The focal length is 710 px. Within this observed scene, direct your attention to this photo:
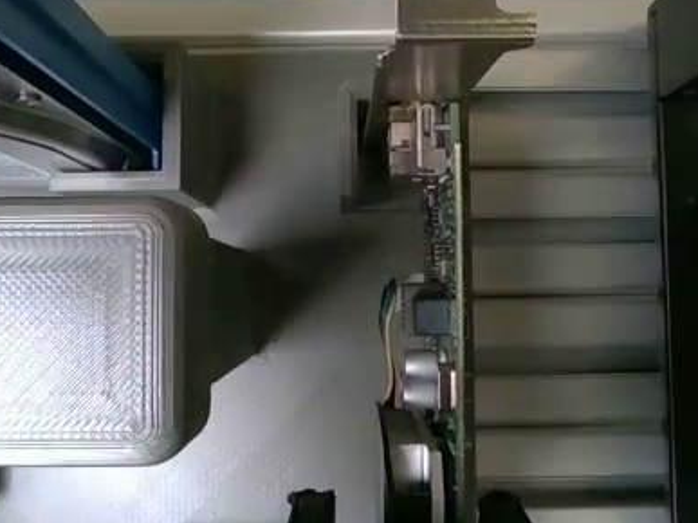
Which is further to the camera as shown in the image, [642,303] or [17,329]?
[642,303]

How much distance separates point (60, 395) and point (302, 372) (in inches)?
5.69

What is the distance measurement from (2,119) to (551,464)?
177 millimetres

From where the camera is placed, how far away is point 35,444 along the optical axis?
7.3cm

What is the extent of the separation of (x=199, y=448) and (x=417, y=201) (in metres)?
0.10

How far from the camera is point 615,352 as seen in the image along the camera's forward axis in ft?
0.71

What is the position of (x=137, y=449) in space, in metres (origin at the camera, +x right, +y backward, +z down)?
(-0.021, -0.073, 0.019)

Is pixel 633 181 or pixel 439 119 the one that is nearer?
pixel 439 119

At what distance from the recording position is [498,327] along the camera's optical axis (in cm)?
21.9

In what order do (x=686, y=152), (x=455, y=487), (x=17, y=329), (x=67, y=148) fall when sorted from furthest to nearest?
(x=686, y=152), (x=67, y=148), (x=455, y=487), (x=17, y=329)

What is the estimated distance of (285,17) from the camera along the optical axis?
22.2 cm

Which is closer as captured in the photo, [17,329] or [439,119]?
[17,329]

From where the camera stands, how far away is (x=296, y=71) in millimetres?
219

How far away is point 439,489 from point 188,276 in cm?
8.0

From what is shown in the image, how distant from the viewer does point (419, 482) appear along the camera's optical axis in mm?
137

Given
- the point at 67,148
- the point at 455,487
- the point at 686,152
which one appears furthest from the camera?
the point at 686,152

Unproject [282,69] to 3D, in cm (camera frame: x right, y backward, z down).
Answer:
(-2.1, -21.9, -6.0)

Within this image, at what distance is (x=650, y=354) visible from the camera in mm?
217

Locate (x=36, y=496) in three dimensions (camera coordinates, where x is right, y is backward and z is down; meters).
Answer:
(-0.093, -0.212, 0.070)

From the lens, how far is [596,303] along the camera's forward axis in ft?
0.72

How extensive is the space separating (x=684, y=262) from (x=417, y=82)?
0.12 m

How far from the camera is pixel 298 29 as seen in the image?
0.22 m

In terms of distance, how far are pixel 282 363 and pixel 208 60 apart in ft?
0.32
